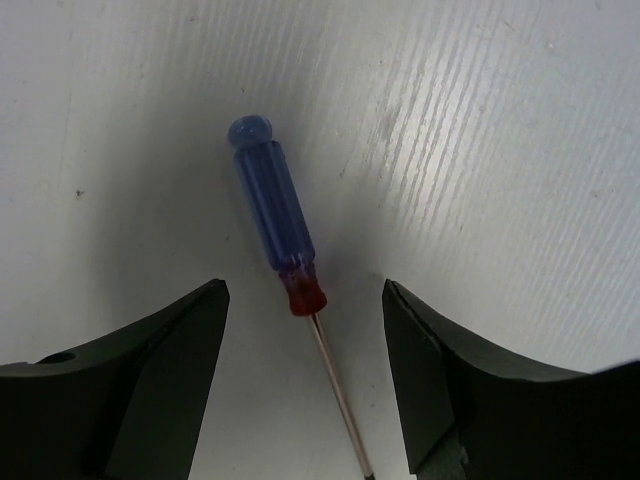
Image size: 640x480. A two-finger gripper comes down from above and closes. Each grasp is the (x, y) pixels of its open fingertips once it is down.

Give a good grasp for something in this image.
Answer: [[231, 234], [332, 202]]

